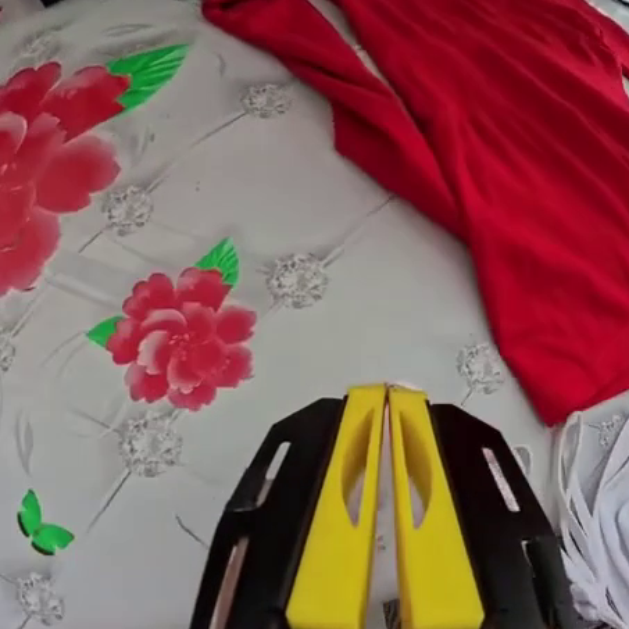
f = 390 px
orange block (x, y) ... not visible
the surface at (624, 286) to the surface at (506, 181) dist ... 5 inches
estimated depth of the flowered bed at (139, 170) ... 10 inches
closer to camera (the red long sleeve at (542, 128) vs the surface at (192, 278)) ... the surface at (192, 278)
